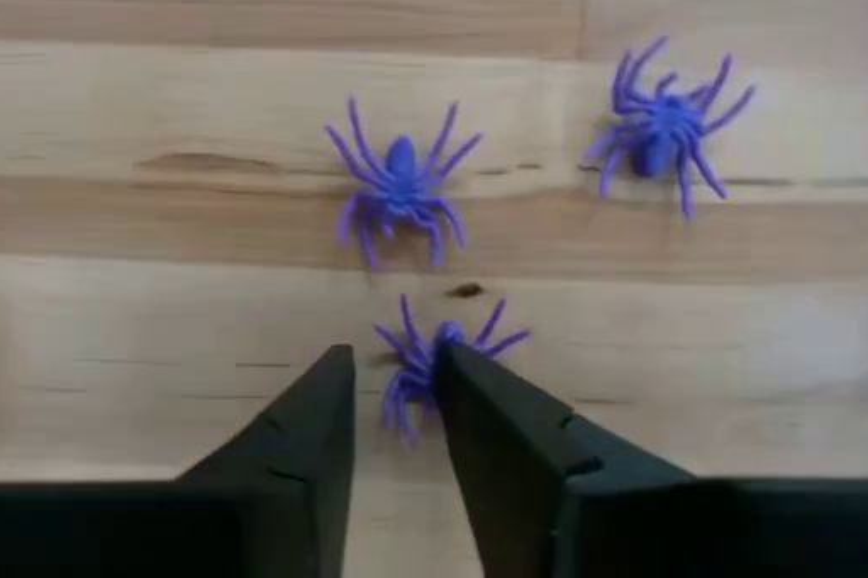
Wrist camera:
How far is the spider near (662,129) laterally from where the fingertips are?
My estimate is 2.0 inches to the right.
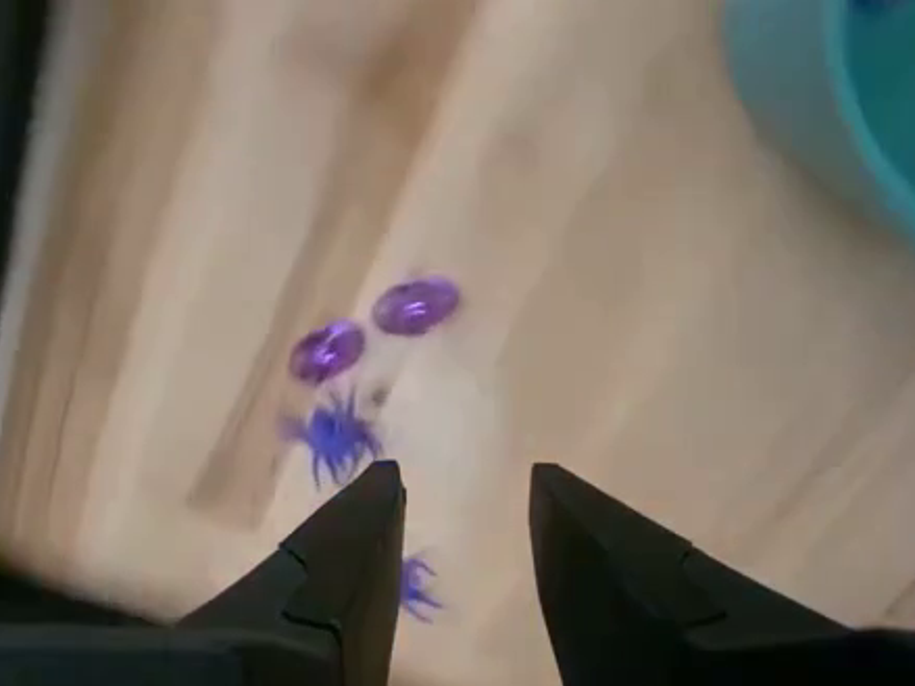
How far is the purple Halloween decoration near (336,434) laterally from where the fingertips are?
My estimate is 1.3 inches to the left.
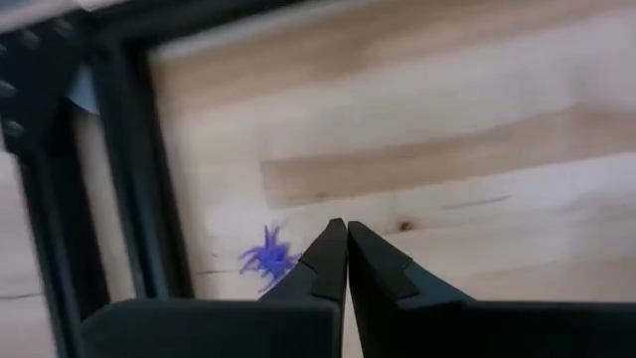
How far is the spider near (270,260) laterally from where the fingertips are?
My estimate is 1.4 inches to the left.
